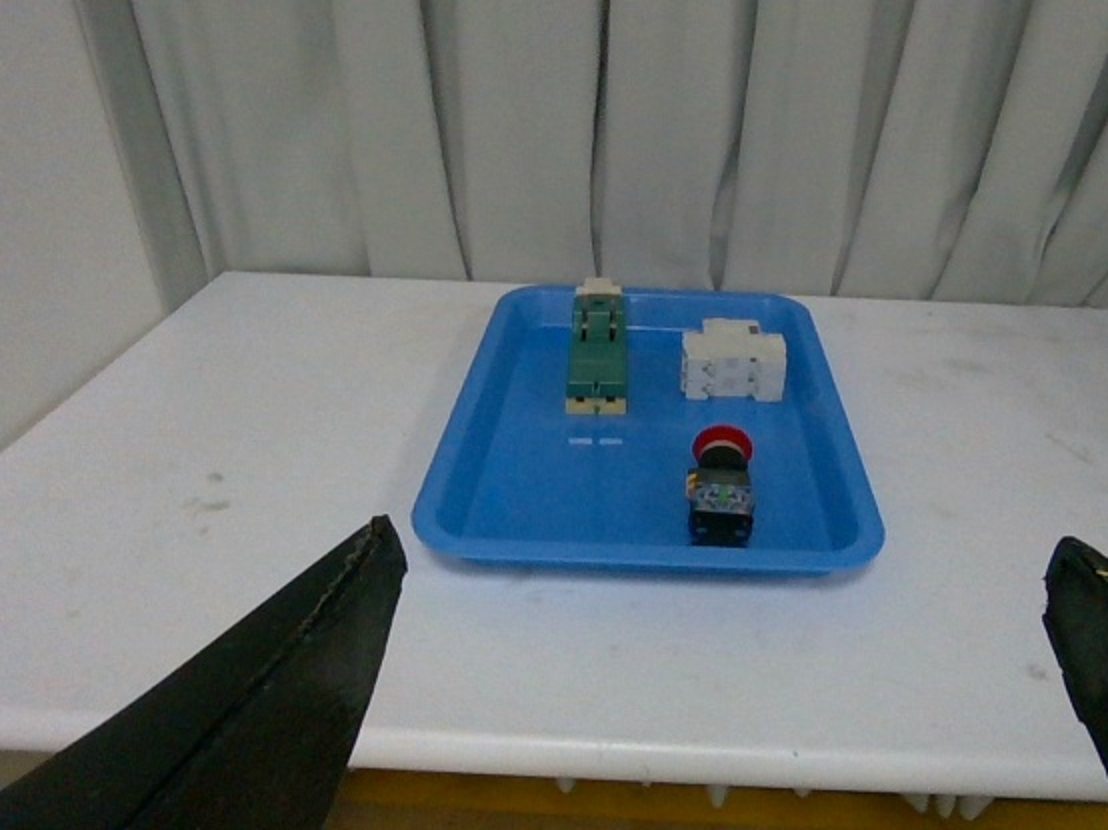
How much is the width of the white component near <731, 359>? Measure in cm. Best guess: 7.5 cm.
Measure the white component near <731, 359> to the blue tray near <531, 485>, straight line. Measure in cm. Around 17.6 cm.
